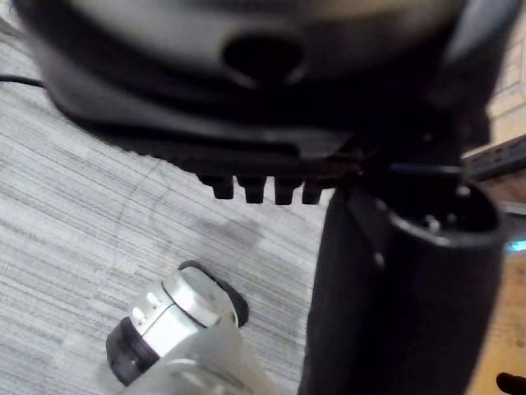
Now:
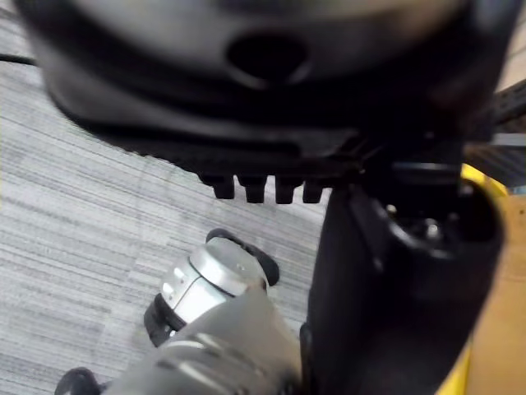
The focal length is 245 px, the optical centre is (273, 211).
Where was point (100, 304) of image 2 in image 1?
[52, 333]
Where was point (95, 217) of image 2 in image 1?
[64, 238]
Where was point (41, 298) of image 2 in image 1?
out of view
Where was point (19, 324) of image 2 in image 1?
out of view
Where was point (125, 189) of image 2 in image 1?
[101, 212]
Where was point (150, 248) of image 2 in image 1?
[117, 275]
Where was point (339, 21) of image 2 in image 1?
on the gripper
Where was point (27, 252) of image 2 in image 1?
out of view
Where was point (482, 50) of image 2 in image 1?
on the gripper
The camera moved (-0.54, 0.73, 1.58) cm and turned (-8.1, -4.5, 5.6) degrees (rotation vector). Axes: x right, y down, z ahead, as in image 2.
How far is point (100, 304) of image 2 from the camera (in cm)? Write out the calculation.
Same point in image 1: (52, 333)
Lens distortion: small
Corrected for the turn = (52, 333) rotated by (8.1, 4.5, -5.6) degrees = (106, 304)
Disparity in x = 106 - 100 = 6 px, too small to triangulate
Depth ~ 53.1 cm
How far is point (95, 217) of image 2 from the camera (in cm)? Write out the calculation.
Same point in image 1: (64, 238)
Lens distortion: small
Corrected for the turn = (64, 238) rotated by (8.1, 4.5, -5.6) degrees = (99, 221)
Disparity in x = 99 - 95 = 4 px, too small to triangulate
Depth ~ 53.4 cm
